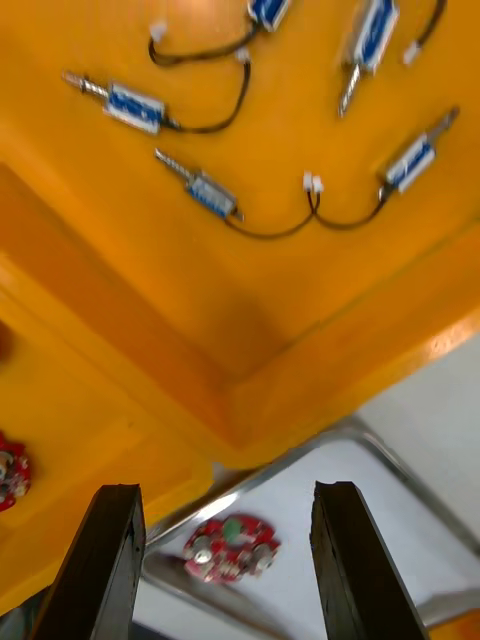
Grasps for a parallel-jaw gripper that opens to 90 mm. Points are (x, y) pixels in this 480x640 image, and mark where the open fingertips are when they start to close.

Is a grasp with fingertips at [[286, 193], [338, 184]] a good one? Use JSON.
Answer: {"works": true}

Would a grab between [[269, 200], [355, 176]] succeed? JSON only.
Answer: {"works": true}

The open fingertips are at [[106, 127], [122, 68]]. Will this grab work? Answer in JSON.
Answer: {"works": true}

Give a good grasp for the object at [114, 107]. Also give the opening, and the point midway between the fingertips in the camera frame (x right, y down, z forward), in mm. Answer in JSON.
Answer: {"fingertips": [[129, 145], [146, 71]], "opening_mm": 38, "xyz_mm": [-50, -108, 210]}

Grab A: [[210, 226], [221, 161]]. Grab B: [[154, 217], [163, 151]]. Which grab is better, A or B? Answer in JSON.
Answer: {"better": "A", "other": "slips"}

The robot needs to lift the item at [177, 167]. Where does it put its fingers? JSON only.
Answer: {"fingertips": [[177, 206], [211, 154]]}

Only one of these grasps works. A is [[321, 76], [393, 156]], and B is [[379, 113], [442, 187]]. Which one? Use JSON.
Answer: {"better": "B", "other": "finger_hits_object"}

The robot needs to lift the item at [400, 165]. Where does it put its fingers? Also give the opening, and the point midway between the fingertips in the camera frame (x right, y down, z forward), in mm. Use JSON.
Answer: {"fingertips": [[380, 141], [423, 182]], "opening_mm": 38, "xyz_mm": [102, -87, 230]}

